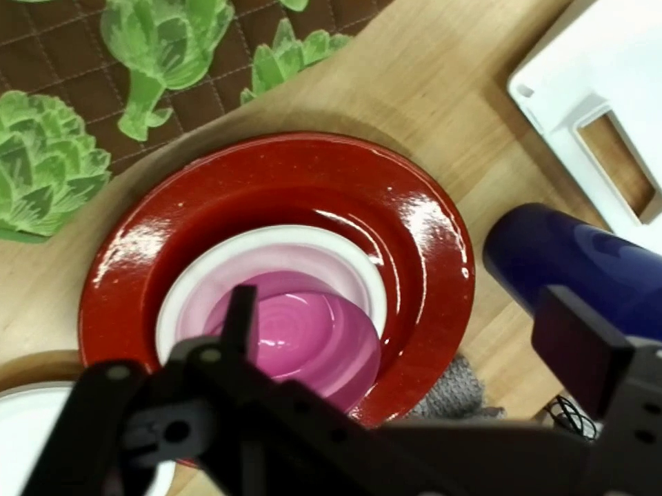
From the viewpoint of this photo, pixel (354, 300) is 33.7 centimeters away.
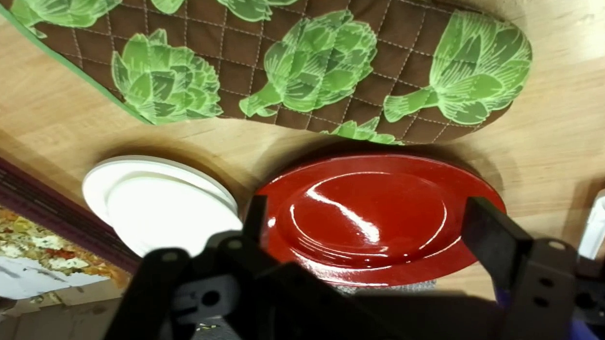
From the viewpoint of this photo, the red plate at (378, 219) is 37.5 centimeters away.
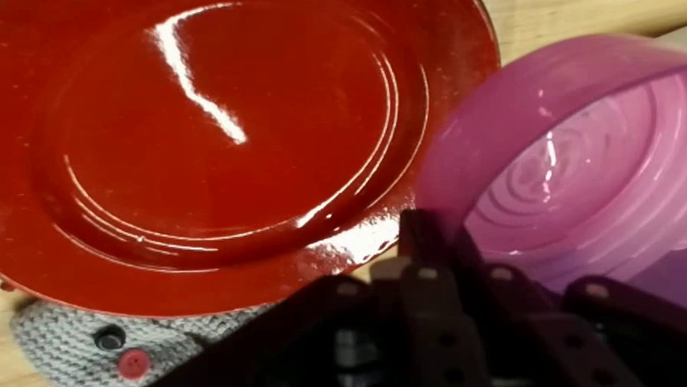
From the viewpoint of this photo, the grey knitted toy at (63, 352) is 32.1 centimeters away.
